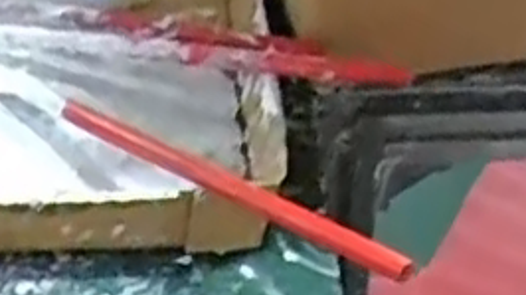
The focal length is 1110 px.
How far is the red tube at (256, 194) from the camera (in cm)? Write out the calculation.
Opposite edges: (65, 105), (410, 275)
True span ≈ 15.7 cm
Span in pixels = √((410 - 65)² + (275 - 105)²) = 385 px
Distance from the camera = focal length · true span / span in pixels = 1110 · 15.7 / 385 = 45.3 cm
